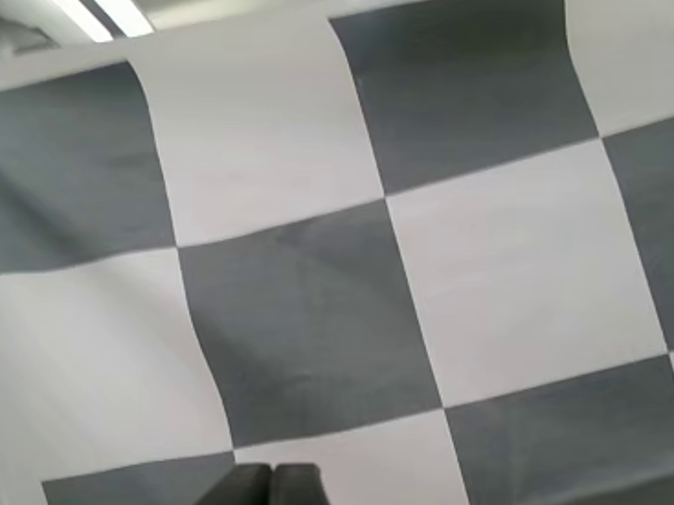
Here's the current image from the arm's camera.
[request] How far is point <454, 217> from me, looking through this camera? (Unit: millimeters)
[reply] Roughly 511 millimeters.
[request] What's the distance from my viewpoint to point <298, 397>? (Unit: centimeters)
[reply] Roughly 50.0 centimeters.
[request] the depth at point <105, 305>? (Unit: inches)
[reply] Roughly 20.8 inches.
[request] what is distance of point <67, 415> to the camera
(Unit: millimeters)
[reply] Roughly 519 millimeters.
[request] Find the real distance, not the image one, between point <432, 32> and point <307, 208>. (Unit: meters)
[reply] Roughly 0.155 meters.
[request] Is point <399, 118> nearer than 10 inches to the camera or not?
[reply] No.
